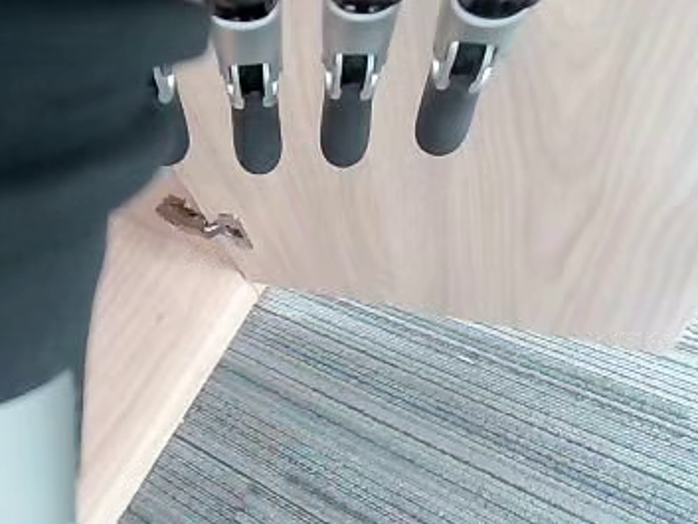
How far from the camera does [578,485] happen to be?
1.948ft

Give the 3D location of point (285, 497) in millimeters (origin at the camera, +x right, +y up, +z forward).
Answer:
(-58, -224, 576)

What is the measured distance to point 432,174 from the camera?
0.423 m

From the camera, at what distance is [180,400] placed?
24.28 inches

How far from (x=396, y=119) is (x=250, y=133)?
0.225 m

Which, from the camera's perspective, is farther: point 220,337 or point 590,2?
point 220,337

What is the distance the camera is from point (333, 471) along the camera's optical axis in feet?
1.939

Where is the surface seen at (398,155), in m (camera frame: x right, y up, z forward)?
(0.029, 0.066, 0.419)

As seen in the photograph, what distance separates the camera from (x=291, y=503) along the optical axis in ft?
1.879

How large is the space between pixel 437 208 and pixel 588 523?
32.4 cm

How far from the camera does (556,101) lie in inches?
13.53

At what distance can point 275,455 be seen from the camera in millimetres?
597

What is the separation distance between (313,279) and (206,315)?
12.0cm

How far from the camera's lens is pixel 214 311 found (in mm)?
656

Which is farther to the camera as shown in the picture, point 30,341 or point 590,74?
point 590,74

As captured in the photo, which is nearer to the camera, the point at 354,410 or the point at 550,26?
the point at 550,26

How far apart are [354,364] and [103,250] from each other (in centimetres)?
60.4

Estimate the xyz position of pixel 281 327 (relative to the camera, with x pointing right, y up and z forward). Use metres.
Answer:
(-0.072, -0.071, 0.676)

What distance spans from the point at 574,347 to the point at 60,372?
0.665 meters

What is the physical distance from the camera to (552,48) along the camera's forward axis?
0.317 metres

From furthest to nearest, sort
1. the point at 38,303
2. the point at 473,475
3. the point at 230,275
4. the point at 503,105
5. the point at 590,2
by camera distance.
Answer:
the point at 230,275, the point at 473,475, the point at 503,105, the point at 590,2, the point at 38,303

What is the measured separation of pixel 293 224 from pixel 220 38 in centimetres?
41.2

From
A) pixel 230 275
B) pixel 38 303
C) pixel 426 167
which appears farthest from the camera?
pixel 230 275
